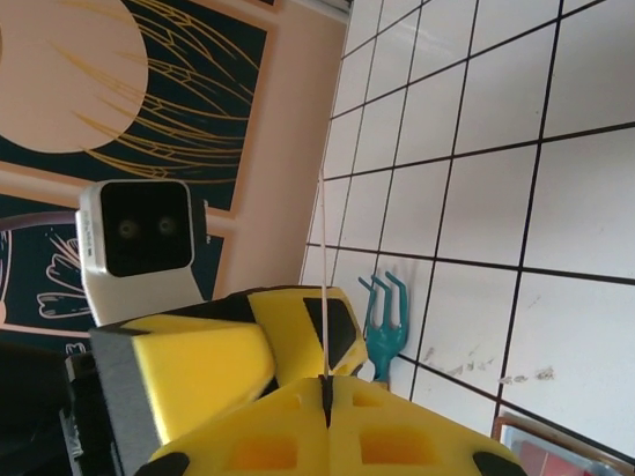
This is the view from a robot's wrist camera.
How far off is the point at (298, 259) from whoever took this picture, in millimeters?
737 millimeters

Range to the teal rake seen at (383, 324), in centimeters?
47.7 centimeters

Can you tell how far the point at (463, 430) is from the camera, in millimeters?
68 millimeters

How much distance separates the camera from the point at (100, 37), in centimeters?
65.7 centimeters

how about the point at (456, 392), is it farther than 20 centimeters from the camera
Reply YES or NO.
YES

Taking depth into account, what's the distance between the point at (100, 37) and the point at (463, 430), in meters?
0.750 meters

